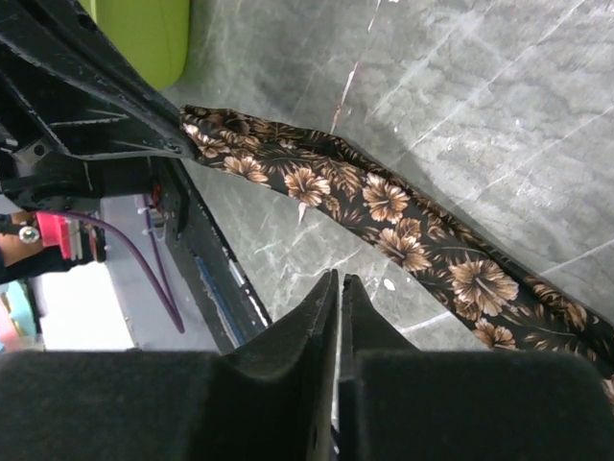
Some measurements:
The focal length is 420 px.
Operator: how far r the fingers from the fabric at (x=302, y=162)
[m] Return JSON.
Robot: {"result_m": 0.085}
